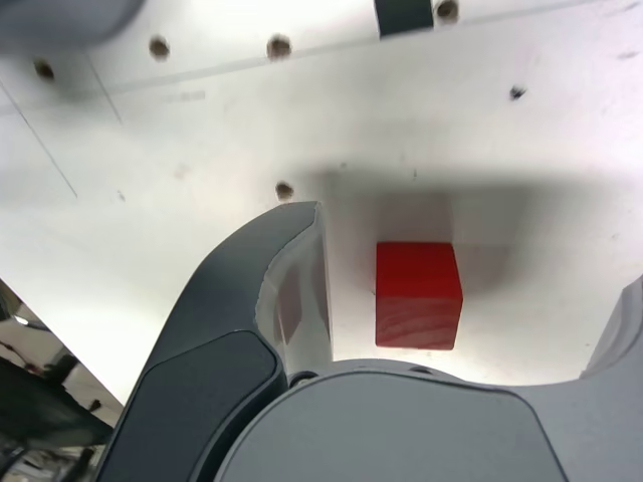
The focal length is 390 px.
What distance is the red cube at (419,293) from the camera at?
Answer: 180 millimeters
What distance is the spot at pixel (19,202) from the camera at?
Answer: 227 millimeters
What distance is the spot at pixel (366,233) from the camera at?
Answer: 209 millimeters
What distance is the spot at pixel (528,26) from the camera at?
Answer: 140 millimeters
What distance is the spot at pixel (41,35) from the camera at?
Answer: 165 millimeters
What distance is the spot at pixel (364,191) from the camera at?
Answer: 193 millimeters
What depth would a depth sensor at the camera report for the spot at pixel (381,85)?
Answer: 160 millimeters
